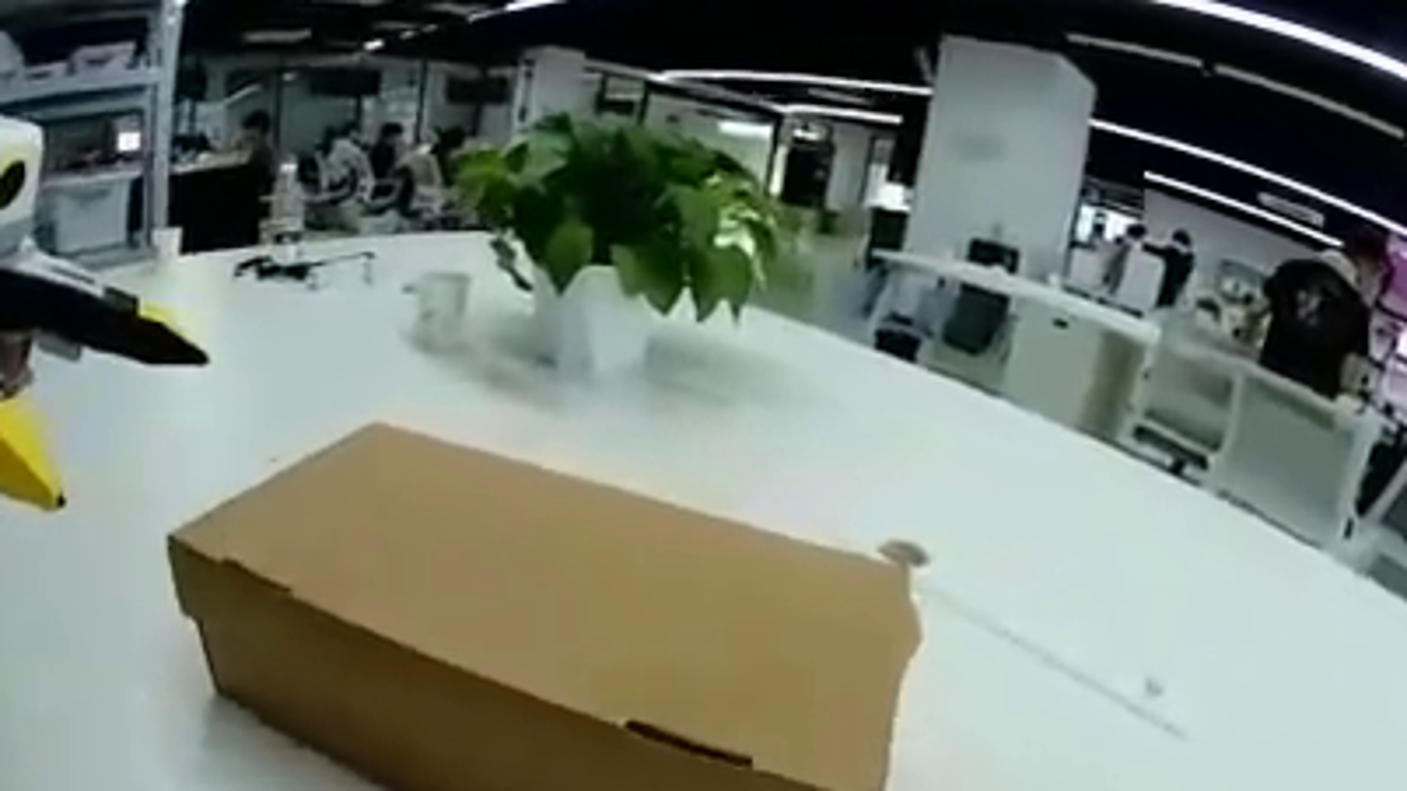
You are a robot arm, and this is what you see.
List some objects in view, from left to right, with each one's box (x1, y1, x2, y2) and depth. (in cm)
1. white cup: [410, 273, 472, 354]; 84.7 cm
2. green potted plant: [458, 116, 791, 374]; 71.1 cm
3. white cabinet: [1001, 301, 1144, 441]; 283.3 cm
4. white office chair: [1116, 336, 1250, 472]; 237.9 cm

